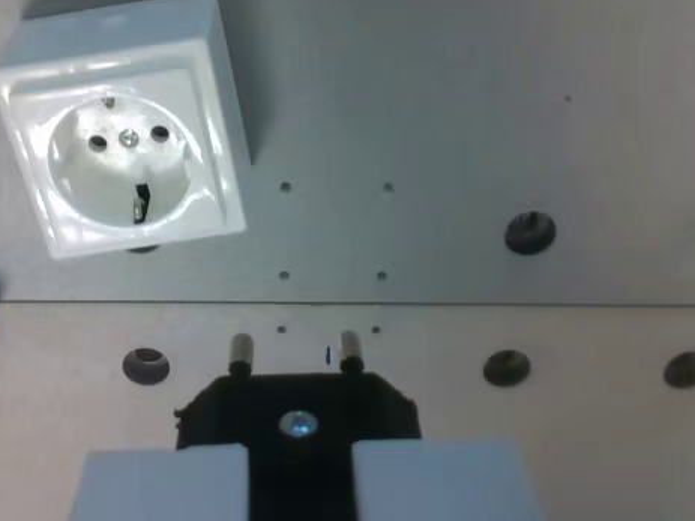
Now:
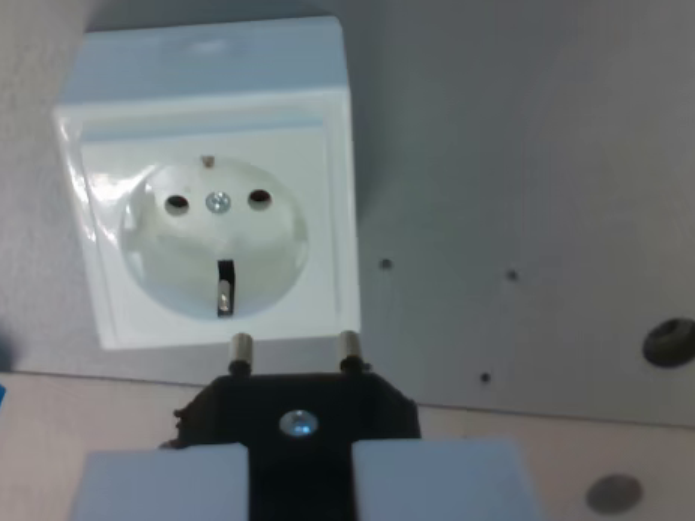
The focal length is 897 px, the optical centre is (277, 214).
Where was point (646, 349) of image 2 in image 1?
[507, 239]
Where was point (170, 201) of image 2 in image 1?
[92, 141]
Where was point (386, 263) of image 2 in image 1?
[285, 185]
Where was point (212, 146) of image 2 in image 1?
[108, 89]
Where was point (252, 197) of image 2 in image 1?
[154, 132]
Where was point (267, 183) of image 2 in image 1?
[161, 119]
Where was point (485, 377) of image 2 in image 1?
[381, 275]
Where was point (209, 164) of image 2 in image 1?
[109, 105]
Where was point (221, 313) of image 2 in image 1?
[136, 221]
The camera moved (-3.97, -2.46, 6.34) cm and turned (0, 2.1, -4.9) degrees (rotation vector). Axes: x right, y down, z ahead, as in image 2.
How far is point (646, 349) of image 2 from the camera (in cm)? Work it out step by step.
Same point in image 1: (507, 239)
Lens distortion: small
Without the rotation = (507, 239) rotated by (0, -2.1, 4.9) degrees = (469, 257)
Shift in x = 469 − 646 = -177 px
Pixels from centre = 469 − 277 = 192 px
Depth = (focal length × move right − pixels from centre × move ahead) / shift = (897 × (-3.97) − 192 × 6.34) / (-177) = (-3561.09 − 1217.28) / (-177) = -4778.37 / (-177) = 27.0 cm
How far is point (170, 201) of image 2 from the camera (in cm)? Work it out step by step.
Same point in image 1: (92, 141)
Lens distortion: small
Without the rotation = (92, 141) rotated by (0, -2.1, 4.9) degrees = (64, 123)
Shift in x = 64 − 170 = -106 px
Pixels from centre = 64 − 277 = -213 px
Depth = (focal length × move right − pixels from centre × move ahead) / shift = (897 × (-3.97) − (-213) × 6.34) / (-106) = (-3561.09 − (-1350.42)) / (-106) = -2210.67 / (-106) = 20.9 cm
